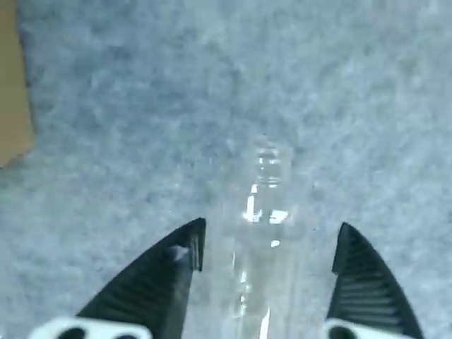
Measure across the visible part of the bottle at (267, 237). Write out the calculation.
Actual size ~ 4.6 cm
Edge pixels: (213, 236), (303, 238)
Size in pixels = sqrt((303 - 213)**2 + (238 - 236)**2) = 90 px
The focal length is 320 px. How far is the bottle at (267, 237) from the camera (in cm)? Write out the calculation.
Depth = focal length * actual size / size in pixels = 320 * 4.6 / 90 = 16.4 cm
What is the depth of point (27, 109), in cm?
13.6
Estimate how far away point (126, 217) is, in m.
0.158
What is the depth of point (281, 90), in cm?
13.3
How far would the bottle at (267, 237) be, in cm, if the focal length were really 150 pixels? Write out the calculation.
Depth = focal length * actual size / size in pixels = 150 * 4.6 / 90 = 7.7 cm
